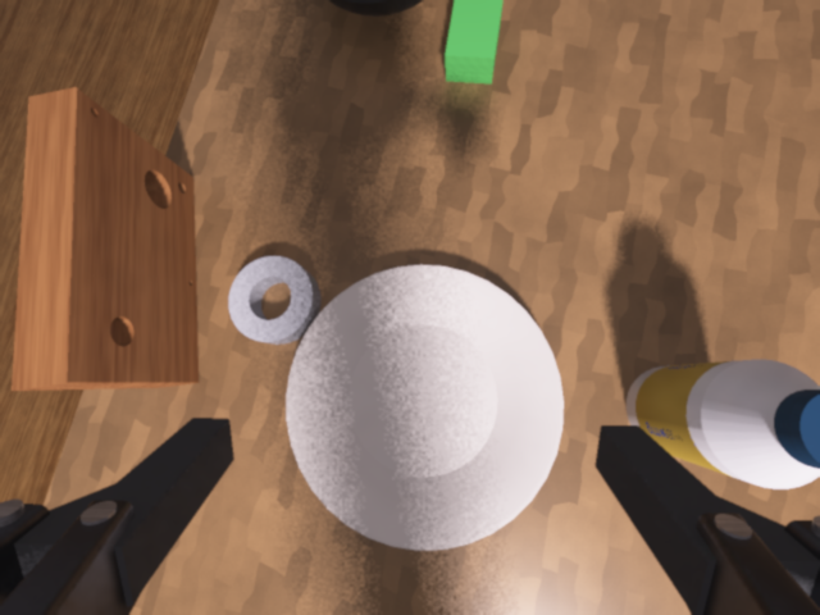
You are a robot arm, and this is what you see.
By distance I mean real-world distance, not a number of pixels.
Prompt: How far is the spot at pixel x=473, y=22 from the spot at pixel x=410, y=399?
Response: 11.1 inches.

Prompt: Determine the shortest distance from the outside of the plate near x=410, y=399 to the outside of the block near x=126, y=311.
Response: 3.1 inches.

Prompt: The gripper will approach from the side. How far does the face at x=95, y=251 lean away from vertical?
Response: 0 degrees.

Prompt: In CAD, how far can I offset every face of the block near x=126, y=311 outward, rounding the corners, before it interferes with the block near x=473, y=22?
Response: 8.7 inches.

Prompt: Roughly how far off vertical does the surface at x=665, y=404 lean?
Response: 0 degrees.

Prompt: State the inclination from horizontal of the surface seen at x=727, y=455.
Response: 59 degrees.

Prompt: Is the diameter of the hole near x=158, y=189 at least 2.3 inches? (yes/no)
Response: No.

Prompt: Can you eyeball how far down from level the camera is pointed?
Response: 78 degrees.

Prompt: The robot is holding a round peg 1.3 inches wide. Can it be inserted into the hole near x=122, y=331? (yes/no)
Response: No.

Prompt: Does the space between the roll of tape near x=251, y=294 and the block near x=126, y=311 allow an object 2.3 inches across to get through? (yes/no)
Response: No.

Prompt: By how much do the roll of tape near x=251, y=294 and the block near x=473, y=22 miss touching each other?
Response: 7.4 inches.

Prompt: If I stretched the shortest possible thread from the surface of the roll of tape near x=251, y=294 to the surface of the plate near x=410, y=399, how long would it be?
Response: 0.2 inches.

